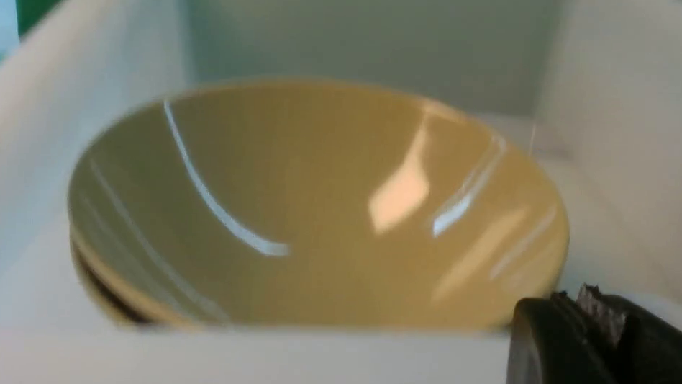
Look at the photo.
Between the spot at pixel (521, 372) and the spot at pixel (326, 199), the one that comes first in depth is the spot at pixel (521, 372).
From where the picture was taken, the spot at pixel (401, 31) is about 54.7 centimeters away.
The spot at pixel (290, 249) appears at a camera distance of 36.3 centimeters.
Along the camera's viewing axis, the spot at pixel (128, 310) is 23.2 centimeters out.
